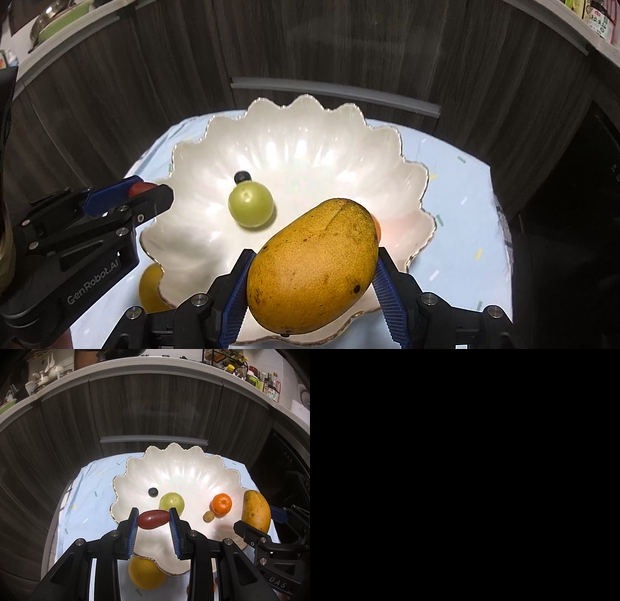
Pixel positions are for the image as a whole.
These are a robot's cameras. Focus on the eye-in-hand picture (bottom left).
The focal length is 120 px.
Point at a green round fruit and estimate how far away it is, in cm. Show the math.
Location: (171, 503)
Opposite edges: (160, 498), (184, 506)
Size in the image = √((184 - 160)² + (506 - 498)²) = 25 px
Actual size ≈ 4.6 cm
Depth = focal length × actual size / size in the image = 120 × 4.6 / 25 = 22.1 cm
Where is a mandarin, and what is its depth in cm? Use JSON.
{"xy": [221, 504], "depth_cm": 21.2}
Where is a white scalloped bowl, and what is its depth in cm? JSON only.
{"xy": [174, 465], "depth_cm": 29.4}
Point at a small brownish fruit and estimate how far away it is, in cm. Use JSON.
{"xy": [208, 516], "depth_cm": 21.1}
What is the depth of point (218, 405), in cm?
41.2
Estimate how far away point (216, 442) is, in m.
0.57
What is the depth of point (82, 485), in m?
0.27
